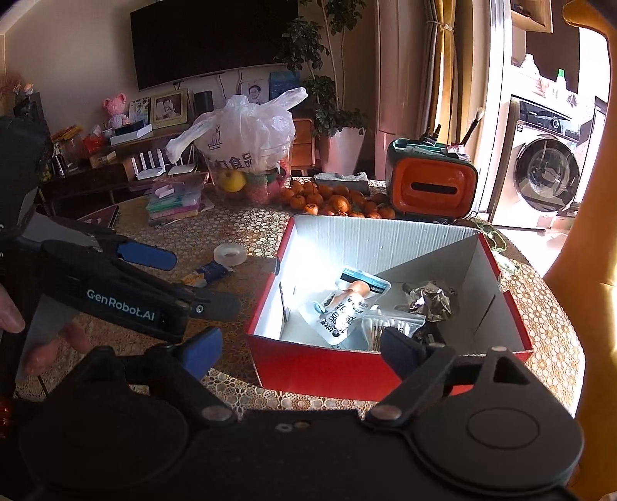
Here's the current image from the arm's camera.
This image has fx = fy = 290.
deeper of the spot at (x=247, y=126) and the spot at (x=139, y=166)	the spot at (x=139, y=166)
deeper of the spot at (x=186, y=379) and the spot at (x=536, y=265)	the spot at (x=536, y=265)
the spot at (x=508, y=227) observed depth	1.47 meters
camera depth of the spot at (x=407, y=103)	1.32 meters
